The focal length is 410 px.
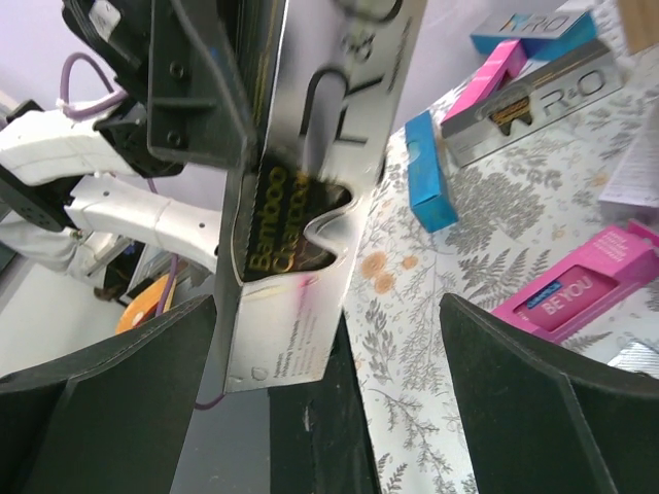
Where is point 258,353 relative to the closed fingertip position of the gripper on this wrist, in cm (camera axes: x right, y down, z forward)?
(-2.8, 2.3, 2.0)

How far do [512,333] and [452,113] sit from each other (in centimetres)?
49.3

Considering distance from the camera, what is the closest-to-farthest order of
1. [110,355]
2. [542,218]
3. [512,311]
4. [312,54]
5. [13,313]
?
[110,355] → [312,54] → [512,311] → [542,218] → [13,313]

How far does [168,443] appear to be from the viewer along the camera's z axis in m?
0.11

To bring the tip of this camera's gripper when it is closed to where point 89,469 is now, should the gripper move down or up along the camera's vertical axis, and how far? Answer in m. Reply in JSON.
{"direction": "down", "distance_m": 0.021}

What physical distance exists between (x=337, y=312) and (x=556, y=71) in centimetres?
42.2

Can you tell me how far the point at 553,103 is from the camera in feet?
1.47

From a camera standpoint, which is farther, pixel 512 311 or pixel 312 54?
pixel 512 311

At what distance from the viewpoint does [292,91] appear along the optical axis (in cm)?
12.3

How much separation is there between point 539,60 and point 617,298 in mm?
387

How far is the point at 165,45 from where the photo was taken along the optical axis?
6.79 inches

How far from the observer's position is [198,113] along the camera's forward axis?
17.7cm

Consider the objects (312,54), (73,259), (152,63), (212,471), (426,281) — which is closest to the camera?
(312,54)

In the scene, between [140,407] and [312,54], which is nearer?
[140,407]

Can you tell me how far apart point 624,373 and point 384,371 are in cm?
34.6

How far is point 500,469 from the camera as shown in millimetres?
96

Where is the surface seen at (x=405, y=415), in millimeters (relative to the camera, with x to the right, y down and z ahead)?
(68, 149, 366)

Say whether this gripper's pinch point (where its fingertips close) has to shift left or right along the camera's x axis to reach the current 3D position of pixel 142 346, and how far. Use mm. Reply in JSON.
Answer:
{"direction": "left", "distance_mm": 42}

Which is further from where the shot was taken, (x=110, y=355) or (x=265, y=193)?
(x=265, y=193)

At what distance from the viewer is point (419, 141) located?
0.53m

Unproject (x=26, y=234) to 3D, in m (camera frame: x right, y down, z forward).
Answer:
(-1.144, -0.066, 1.507)

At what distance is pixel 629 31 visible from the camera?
43.4 cm

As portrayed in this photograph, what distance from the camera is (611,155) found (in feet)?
1.27

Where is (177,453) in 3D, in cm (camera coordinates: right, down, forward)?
(-4.3, 5.7, 11.4)

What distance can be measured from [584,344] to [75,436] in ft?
1.11

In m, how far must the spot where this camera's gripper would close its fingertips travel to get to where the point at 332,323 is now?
0.03

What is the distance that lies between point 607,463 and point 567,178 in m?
0.41
